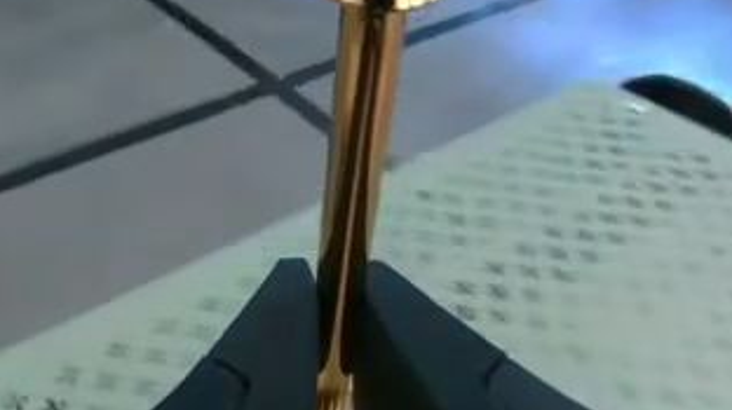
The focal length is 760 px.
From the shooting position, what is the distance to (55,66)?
2245 mm

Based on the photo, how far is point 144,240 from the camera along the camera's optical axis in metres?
1.687

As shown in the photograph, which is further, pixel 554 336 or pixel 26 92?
pixel 26 92

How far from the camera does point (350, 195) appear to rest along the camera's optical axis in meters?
0.090

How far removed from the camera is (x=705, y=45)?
8.950ft

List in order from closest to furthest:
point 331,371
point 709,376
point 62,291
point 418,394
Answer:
1. point 418,394
2. point 331,371
3. point 709,376
4. point 62,291

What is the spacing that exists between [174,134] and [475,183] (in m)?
1.817

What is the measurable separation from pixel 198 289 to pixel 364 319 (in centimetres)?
16.5

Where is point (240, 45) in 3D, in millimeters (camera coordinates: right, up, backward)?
(-415, 526, -2460)

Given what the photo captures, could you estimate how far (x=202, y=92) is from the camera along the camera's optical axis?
7.223 feet

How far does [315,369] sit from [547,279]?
0.676 ft

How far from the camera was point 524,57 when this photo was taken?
2.581 metres

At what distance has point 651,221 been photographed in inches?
11.82

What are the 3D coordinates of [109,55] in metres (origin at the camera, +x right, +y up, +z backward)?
(-0.818, 0.478, -2.325)

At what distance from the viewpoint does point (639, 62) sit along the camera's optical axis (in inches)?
102.65

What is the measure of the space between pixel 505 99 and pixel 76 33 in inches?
55.28

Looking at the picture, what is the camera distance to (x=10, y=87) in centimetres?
212.6

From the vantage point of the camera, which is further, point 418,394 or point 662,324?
point 662,324

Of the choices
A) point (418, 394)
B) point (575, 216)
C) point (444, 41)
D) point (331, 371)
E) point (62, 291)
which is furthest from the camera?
point (444, 41)

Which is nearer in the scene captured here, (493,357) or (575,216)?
(493,357)

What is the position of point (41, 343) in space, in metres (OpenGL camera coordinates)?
(-0.098, -0.042, -0.220)

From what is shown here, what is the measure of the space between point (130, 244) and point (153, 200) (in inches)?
6.45

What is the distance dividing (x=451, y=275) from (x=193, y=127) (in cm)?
188.5
